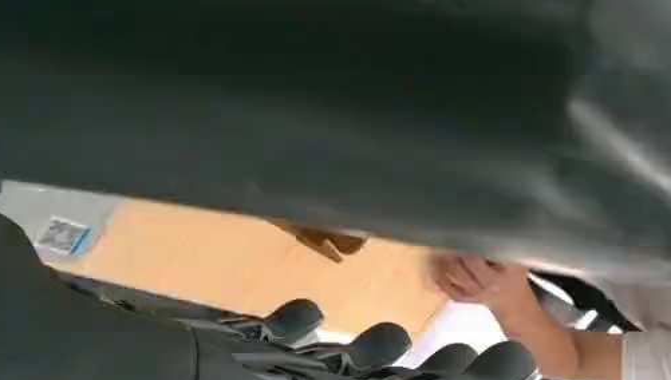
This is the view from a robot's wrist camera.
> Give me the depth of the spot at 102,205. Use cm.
36.5 centimetres
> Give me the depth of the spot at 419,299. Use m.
0.697 metres
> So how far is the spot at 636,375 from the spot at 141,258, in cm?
69.1 centimetres
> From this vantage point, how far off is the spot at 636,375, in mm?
774 millimetres
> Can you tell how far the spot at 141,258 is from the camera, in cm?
43.9 centimetres
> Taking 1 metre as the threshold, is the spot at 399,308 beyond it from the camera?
No
